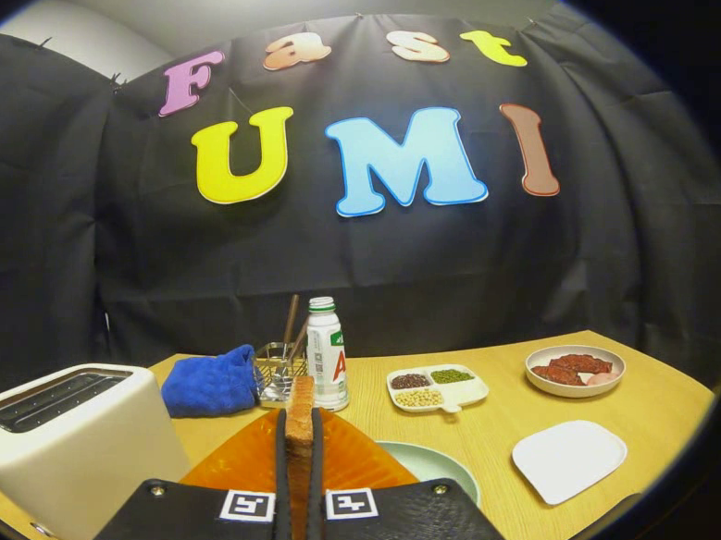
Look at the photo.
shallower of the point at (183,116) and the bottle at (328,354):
bottle at (328,354)
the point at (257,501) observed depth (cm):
5.2
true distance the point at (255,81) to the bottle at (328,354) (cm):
94.2
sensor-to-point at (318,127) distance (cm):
72.3
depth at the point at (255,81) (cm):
75.1
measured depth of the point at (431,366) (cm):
56.9
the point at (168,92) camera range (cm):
77.1
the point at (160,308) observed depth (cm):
74.9
